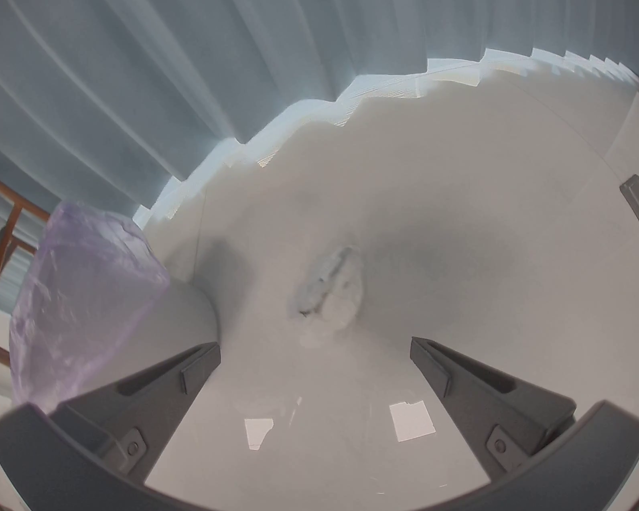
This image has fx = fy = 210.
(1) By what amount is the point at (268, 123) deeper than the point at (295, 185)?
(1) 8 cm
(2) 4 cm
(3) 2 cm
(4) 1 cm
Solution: (1) 8 cm
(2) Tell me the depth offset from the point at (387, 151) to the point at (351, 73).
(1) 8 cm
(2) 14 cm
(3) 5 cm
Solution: (1) 8 cm
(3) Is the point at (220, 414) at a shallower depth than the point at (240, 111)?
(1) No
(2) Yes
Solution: (2) Yes
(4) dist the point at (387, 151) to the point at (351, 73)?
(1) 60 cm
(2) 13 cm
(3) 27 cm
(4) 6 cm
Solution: (3) 27 cm
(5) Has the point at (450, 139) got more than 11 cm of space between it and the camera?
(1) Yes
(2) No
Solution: (1) Yes
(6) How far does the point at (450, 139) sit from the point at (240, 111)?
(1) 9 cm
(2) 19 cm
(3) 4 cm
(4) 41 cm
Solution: (4) 41 cm
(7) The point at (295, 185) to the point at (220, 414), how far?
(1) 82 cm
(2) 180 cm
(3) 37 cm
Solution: (3) 37 cm
